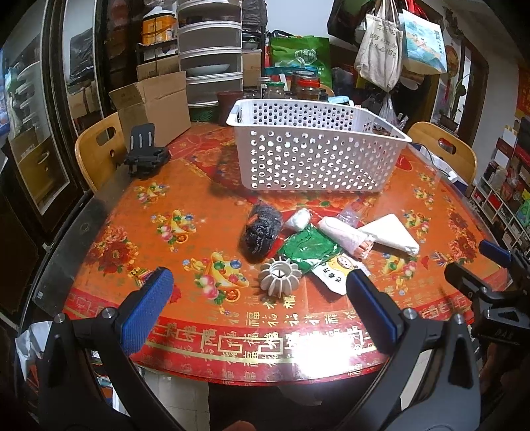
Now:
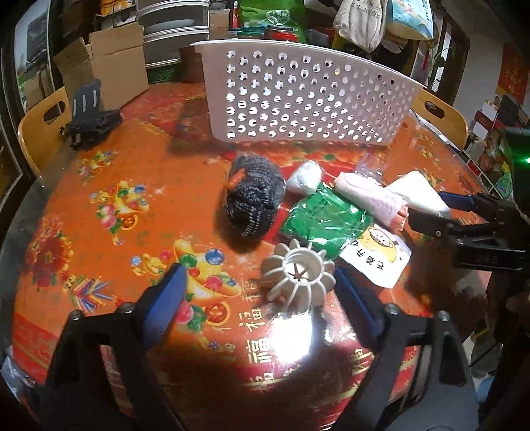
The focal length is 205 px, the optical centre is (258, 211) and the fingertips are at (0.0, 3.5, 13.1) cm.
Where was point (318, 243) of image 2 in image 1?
[296, 261]
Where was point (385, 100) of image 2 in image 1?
[370, 157]
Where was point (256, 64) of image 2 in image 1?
[270, 140]
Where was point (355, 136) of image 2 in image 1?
[348, 186]
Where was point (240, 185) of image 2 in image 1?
[254, 223]
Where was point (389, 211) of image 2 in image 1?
[352, 245]
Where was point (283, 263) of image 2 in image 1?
[270, 268]
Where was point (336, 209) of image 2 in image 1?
[316, 242]
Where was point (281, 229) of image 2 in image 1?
[277, 251]
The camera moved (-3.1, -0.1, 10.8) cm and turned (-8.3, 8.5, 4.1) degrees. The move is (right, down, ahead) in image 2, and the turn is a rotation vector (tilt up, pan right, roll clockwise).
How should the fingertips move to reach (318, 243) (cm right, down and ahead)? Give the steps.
Match in image 1: (296, 261)
Lens distortion: small
Corrected for the turn = (296, 261) rotated by (8.3, -8.5, -4.1) degrees = (267, 228)
Disparity in x = 267 - 318 = -51 px
Pixels from centre = 267 - 258 = 9 px
Depth = (focal length * move right - pixels from centre * move ahead) / disparity = (205 * (-3.1) - 9 * 10.8) / (-51) = (-635.5 - 97.2) / (-51) = -732.7 / (-51) = 14.4 cm
Right of the camera ≈ 4.3 cm
Down from the camera ≈ 2.4 cm
Offset = (right, down, depth) - fingertips = (4.3, 2.4, 14.4) - (0.0, 3.5, 13.1) = (4.3, -1.1, 1.3) cm
Between the fingers? no
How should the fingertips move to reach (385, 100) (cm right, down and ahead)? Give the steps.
Match in image 1: (370, 157)
Lens distortion: too large to triangulate
Estimated depth ≈ 20.3 cm
Right of the camera ≈ 16.9 cm
Down from the camera ≈ -14.7 cm
Offset = (right, down, depth) - fingertips = (16.9, -14.7, 20.3) - (0.0, 3.5, 13.1) = (16.9, -18.2, 7.2) cm
Between the fingers? no
